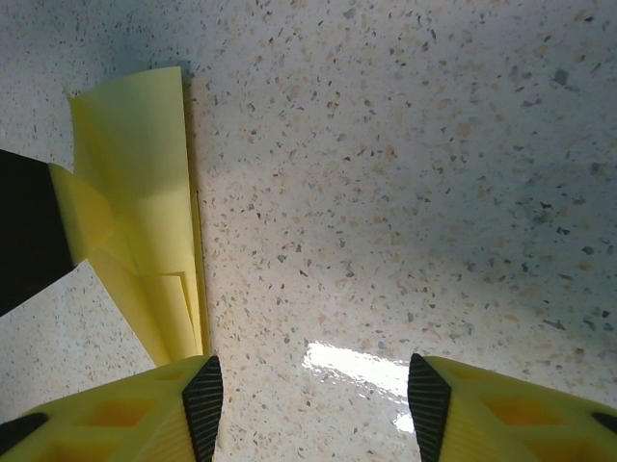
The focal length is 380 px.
Operator: Which way, and how far, should the hand shift sideways to be centered on the plane seen at (146, 222)?
Robot: For the plane seen at (146, 222): 88 mm left.
Operator: Tool tip moves 170 mm along its heading. Still short of the plane seen at (146, 222) afterwards?
Robot: no
